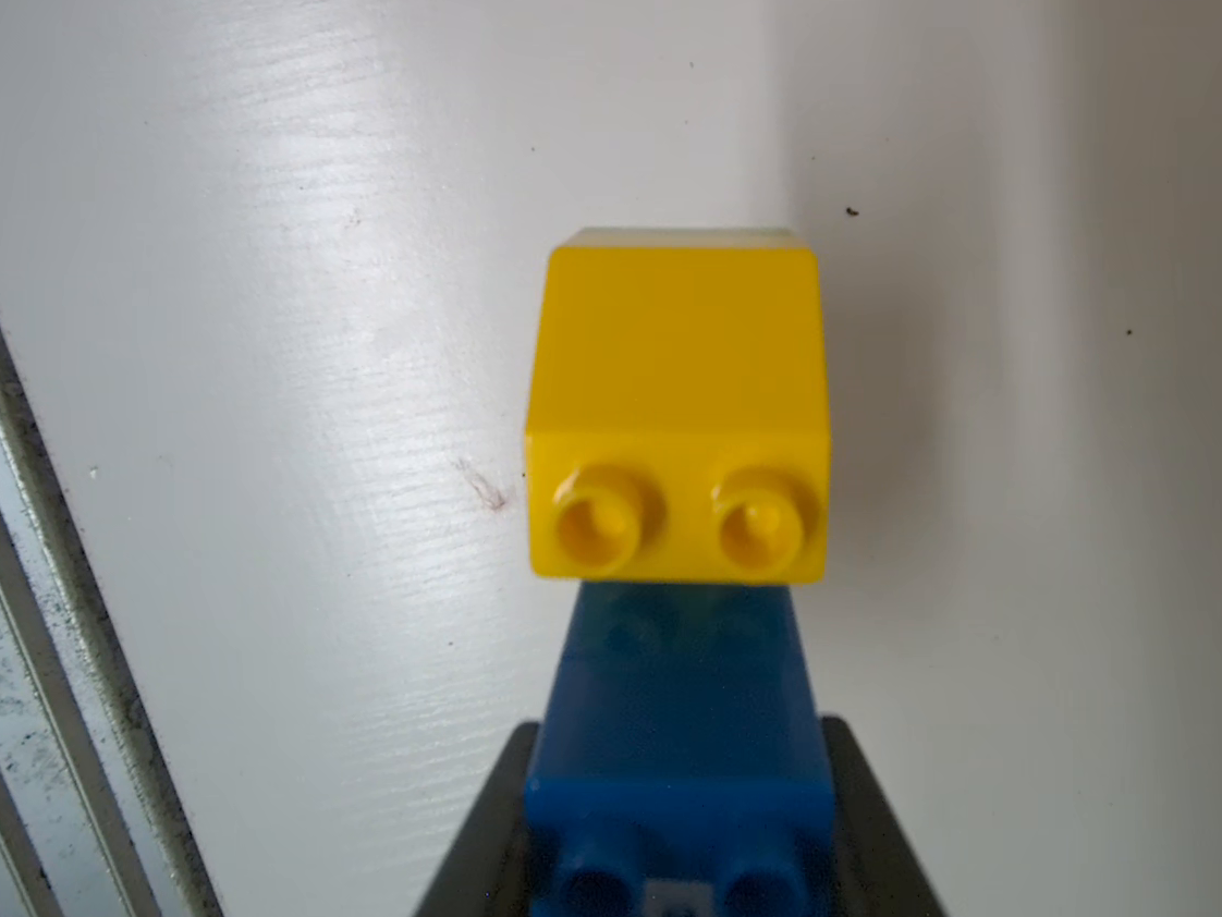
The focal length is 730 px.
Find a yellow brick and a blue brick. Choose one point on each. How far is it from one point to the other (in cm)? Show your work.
Yellow brick: at (680, 378), depth ≈ 8.6 cm
Blue brick: at (680, 759), depth ≈ 7.4 cm
Difference in the image plane ≈ 3.5 cm
Depth difference = 8.6 - 7.4 = 1.2 cm
Distance = √(difference in the image plane² + depth difference²) = √(3.5² + 1.2²) = 3.7 cm
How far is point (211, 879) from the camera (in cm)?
23.2
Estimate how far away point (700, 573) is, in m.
0.084
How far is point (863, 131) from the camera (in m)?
0.187
